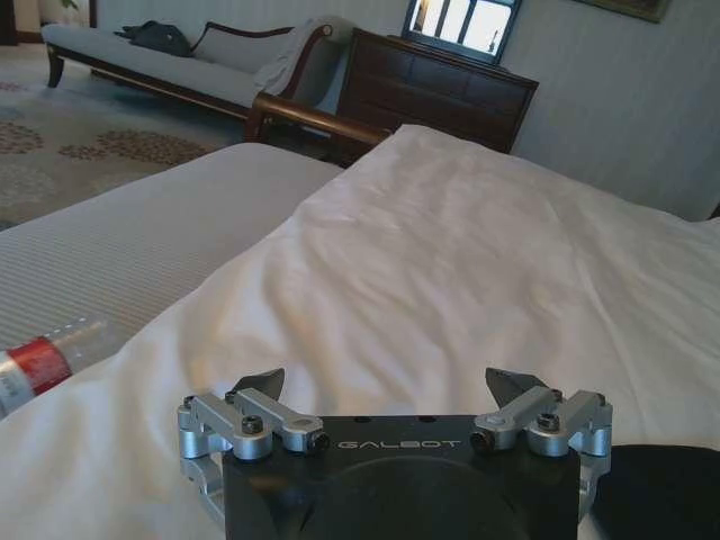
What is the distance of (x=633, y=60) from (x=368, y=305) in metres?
3.32

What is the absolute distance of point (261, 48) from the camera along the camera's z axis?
10.288ft

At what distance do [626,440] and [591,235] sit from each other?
577mm

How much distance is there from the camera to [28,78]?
9.786 ft

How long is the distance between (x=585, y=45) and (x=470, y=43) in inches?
28.90

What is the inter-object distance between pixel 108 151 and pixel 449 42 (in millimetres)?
2230

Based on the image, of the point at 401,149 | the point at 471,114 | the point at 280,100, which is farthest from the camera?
the point at 471,114

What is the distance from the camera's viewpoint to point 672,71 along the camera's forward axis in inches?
111.68

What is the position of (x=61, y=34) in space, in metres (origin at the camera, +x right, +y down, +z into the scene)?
(-1.905, -1.524, 2.782)

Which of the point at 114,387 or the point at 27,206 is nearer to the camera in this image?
the point at 114,387

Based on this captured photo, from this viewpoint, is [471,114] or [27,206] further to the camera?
[471,114]

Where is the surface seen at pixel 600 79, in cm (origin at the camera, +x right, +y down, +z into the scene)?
(157.6, -130.5, 293.0)

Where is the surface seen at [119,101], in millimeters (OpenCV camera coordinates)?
(-1697, -1214, 3075)

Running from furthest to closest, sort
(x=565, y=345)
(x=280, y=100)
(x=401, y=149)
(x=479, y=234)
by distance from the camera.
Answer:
(x=280, y=100) > (x=401, y=149) > (x=479, y=234) > (x=565, y=345)

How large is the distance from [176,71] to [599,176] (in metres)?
2.94

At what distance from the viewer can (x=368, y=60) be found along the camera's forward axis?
2.73m

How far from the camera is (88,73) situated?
11.558 ft

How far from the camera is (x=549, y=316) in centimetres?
49.4

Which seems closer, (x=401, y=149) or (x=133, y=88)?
(x=401, y=149)

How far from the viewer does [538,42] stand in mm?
2909

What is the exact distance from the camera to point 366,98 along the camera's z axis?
2.82 meters

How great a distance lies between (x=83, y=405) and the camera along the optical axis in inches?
9.33

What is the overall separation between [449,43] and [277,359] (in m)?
3.20
